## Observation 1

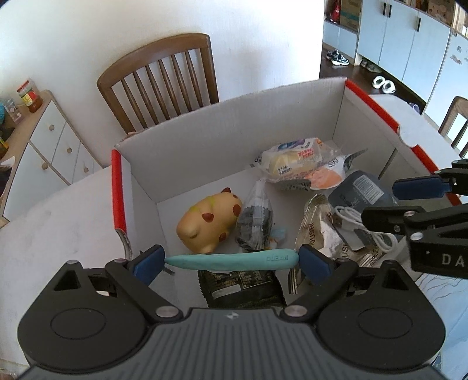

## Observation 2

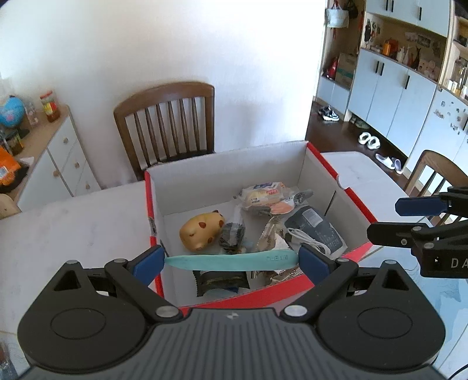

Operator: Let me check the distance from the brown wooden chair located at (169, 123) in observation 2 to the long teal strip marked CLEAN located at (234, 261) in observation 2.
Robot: 37.1 inches.
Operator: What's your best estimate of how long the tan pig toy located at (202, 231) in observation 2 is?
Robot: 2.9 inches.
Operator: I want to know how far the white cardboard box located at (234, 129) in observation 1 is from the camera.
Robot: 8.9 inches.
